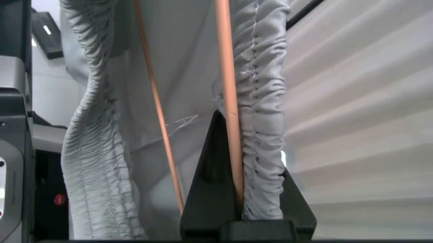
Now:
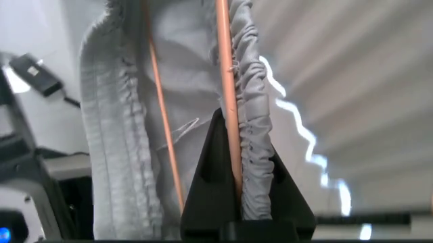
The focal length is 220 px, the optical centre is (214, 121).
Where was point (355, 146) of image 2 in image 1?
[329, 209]
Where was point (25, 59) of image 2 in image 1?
[43, 16]
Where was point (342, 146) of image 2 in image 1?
[317, 204]
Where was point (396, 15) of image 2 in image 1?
[401, 101]
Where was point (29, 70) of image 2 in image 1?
[44, 28]
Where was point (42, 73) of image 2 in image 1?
[53, 35]
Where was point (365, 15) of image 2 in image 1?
[373, 92]
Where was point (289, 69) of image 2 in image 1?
[290, 115]
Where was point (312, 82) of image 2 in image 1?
[307, 135]
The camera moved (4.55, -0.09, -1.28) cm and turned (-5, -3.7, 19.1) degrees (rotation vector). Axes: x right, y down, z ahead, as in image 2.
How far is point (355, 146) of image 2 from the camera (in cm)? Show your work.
Same point in image 1: (329, 209)
Lens distortion: small
Corrected for the turn = (329, 209) rotated by (5, 3.7, -19.1) degrees = (365, 146)
Disparity in x = 365 - 355 = 10 px
Pixels from centre = 365 - 214 = 151 px
Depth = (focal length × move right - pixels from centre × move ahead) / disparity = (220 × 4.55 - 151 × (-1.28)) / 10 = (1001 - (-193.28)) / 10 = 1194.28 / 10 = 119.4 cm
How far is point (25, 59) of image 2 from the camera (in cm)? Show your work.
Same point in image 1: (43, 16)
Lens distortion: small
Corrected for the turn = (43, 16) rotated by (5, 3.7, -19.1) degrees = (32, 58)
Disparity in x = 32 - 25 = 7 px, too small to triangulate
Depth ≈ 100.7 cm
